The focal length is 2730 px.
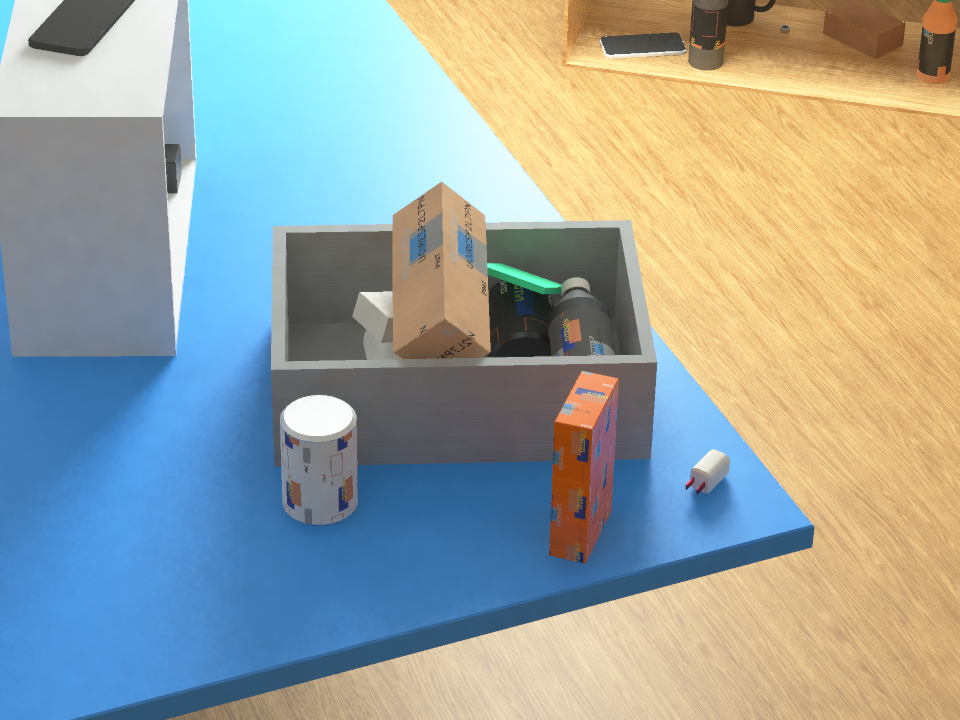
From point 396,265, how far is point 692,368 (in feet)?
4.021

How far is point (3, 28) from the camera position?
11.396 ft

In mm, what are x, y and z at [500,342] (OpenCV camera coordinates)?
(21, -18, 2815)

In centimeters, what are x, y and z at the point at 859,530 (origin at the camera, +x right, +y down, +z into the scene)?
(50.6, 22.7, 364.3)

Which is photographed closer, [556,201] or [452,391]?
[452,391]

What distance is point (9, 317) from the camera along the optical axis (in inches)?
112.73

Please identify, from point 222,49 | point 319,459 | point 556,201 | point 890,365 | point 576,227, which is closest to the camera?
point 319,459

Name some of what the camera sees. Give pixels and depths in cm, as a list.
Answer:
- tile (523, 279): 281.2 cm
- box (440, 278): 271.2 cm

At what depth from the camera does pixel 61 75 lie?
279.3cm

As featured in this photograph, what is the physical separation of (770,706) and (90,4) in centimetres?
120.4

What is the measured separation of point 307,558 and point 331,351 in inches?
13.38

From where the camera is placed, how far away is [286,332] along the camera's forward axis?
110.49 inches

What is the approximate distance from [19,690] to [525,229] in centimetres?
76.3

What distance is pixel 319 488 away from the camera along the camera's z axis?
2.638 meters

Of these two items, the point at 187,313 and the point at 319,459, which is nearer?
the point at 319,459

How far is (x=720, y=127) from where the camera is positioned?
4492 mm

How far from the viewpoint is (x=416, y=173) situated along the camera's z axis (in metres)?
3.205

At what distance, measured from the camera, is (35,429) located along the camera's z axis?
278.9cm
